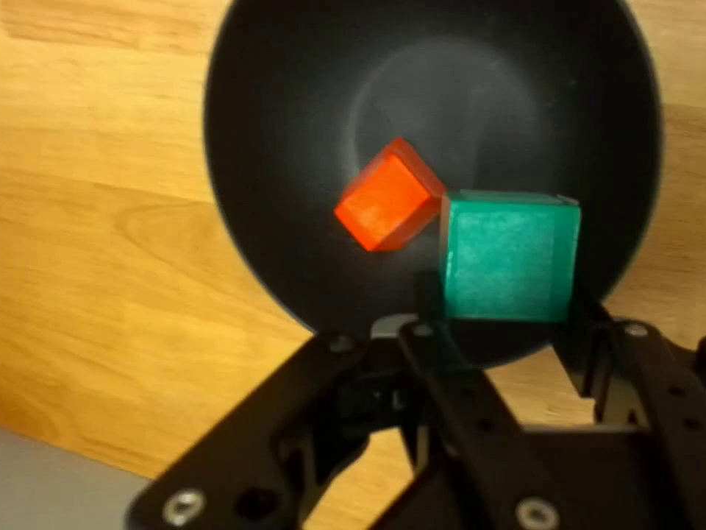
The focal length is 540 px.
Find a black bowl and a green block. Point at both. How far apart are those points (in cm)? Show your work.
Black bowl: pixel (507, 82), depth ≈ 23.9 cm
Green block: pixel (507, 230), depth ≈ 14.7 cm
Gap in the image plane ≈ 7.4 cm
Depth gap = 23.9 - 14.7 = 9.2 cm
Total distance = √(gap in the image plane² + depth gap²) = √(7.4² + 9.2²) = 11.8 cm
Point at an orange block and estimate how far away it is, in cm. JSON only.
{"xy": [390, 203], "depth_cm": 23.9}
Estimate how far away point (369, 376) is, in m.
0.12
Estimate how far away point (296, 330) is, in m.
0.32
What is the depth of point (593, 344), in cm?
13.5
